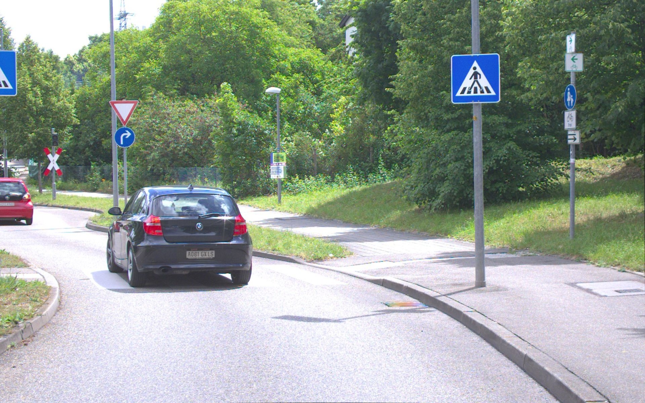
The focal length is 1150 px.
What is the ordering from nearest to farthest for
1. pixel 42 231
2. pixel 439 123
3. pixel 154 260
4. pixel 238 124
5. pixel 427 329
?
pixel 427 329 → pixel 154 260 → pixel 439 123 → pixel 42 231 → pixel 238 124

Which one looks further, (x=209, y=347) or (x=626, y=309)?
(x=626, y=309)

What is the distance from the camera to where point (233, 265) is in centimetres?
1535

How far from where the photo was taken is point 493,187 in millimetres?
28348

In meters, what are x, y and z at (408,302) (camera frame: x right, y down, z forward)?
(1.10, 1.30, 14.44)

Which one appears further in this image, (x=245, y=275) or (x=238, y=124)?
(x=238, y=124)

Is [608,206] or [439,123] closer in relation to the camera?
[608,206]

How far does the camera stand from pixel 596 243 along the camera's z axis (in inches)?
710

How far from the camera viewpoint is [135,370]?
916 centimetres

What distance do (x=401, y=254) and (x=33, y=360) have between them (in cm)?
1186

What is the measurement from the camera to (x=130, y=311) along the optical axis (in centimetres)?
1328

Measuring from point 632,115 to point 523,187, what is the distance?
7202 millimetres

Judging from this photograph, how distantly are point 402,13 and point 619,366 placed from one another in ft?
78.3

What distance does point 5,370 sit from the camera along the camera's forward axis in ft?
29.7

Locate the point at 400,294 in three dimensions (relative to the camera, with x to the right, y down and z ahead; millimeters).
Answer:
(1060, 1274, 15156)

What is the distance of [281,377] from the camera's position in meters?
8.83

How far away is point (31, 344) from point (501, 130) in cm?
1743

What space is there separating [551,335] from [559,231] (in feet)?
35.7

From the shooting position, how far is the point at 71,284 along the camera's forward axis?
1665cm

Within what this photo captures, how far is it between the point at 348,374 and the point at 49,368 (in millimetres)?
2389

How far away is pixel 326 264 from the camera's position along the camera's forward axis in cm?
1993

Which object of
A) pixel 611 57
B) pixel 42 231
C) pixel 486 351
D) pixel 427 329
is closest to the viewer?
pixel 486 351

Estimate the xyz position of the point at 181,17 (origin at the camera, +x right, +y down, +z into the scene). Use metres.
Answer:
(-7.44, -9.58, 61.64)
